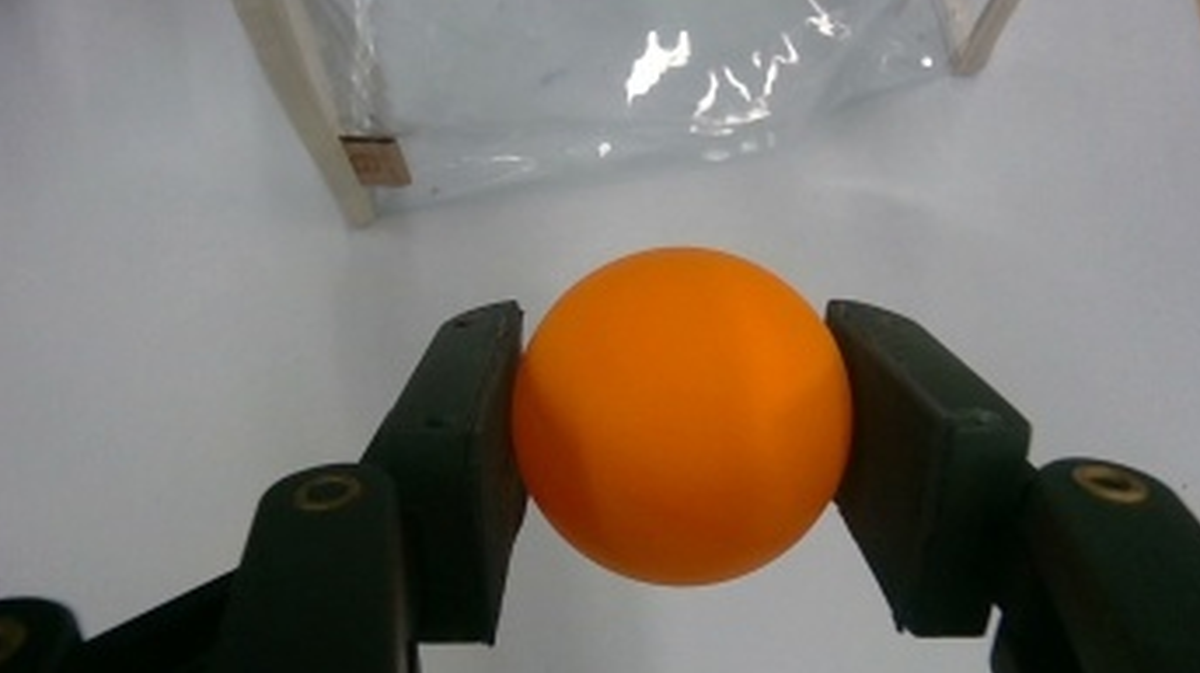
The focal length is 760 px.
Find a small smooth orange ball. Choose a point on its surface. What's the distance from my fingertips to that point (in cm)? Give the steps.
Where the fingertips would meet: pixel (679, 438), depth ≈ 11.2 cm
Small smooth orange ball: pixel (678, 392), depth ≈ 8.8 cm
Ahead = object depth − fingertip depth = 8.8 − 11.2 = -2.4 cm
Right of the fingertips ≈ -0.2 cm
Down from the fingertips ≈ -0.7 cm
Total distance = √(ahead² + right² + down²) = √((-2.4)² + (-0.2)² + (-0.7)²) = 2.5 cm
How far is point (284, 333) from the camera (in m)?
0.289
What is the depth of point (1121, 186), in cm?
28.2
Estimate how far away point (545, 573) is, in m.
0.280
